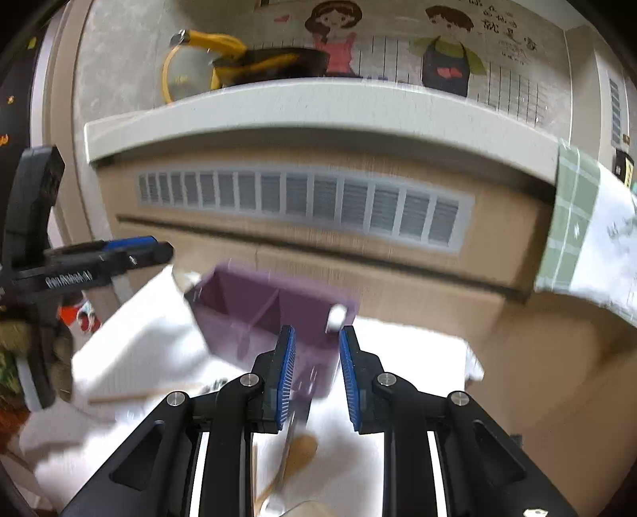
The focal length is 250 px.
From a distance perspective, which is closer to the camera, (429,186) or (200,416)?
(200,416)

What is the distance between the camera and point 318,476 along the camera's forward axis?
0.19m

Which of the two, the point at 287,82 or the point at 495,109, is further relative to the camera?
the point at 495,109

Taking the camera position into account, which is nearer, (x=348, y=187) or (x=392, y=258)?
(x=348, y=187)

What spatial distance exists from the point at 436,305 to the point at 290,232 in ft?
0.79

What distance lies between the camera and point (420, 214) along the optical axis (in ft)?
0.90

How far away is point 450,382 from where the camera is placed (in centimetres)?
27.5

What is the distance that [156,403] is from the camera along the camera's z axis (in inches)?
9.10

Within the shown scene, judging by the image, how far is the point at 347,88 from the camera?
0.20 metres

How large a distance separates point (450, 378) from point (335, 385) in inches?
6.42

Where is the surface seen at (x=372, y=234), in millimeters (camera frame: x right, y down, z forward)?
(71, -45, 306)

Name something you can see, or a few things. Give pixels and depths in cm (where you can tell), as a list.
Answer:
- yellow handle [215, 43]
- wooden spoon [304, 445]: 21.5 cm
- box [247, 306]: 31.8 cm
- metal utensil [290, 431]: 22.9 cm

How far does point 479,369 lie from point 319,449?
0.32m

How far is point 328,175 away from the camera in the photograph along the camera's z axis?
28.3 cm

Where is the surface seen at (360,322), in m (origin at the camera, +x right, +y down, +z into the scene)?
(0.068, 0.082, 0.376)

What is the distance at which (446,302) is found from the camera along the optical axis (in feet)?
1.06

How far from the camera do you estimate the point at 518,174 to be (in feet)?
0.66

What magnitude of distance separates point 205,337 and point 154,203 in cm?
30.4
